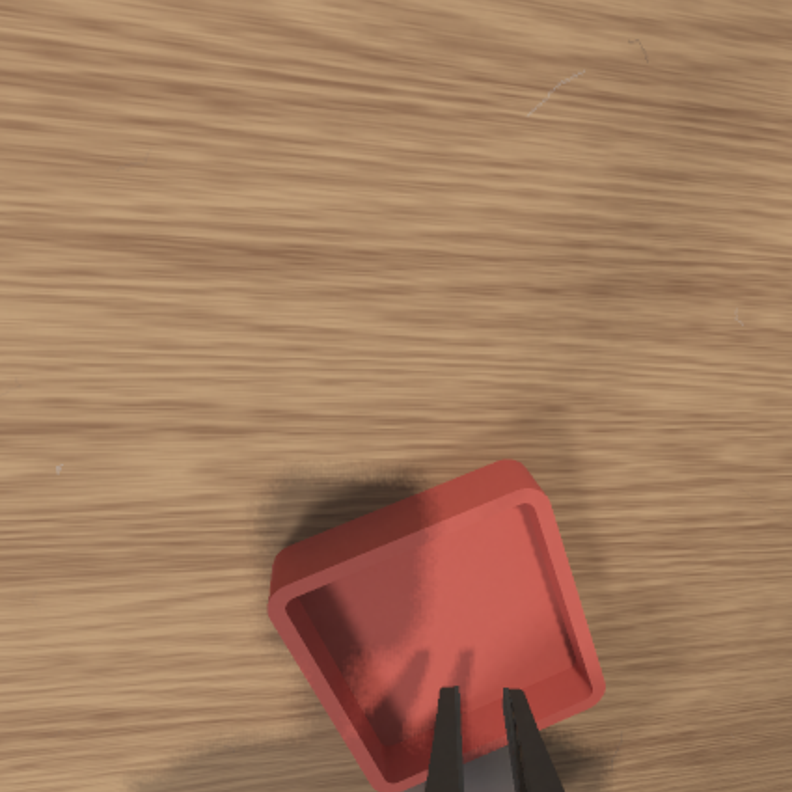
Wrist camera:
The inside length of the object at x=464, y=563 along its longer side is 7.1 cm.
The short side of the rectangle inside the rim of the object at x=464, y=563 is 6.3 cm.
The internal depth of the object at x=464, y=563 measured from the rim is 1.1 cm.
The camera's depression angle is 68 degrees.
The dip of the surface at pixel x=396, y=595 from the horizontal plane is 0 degrees.
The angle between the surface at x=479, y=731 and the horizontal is 90 degrees.
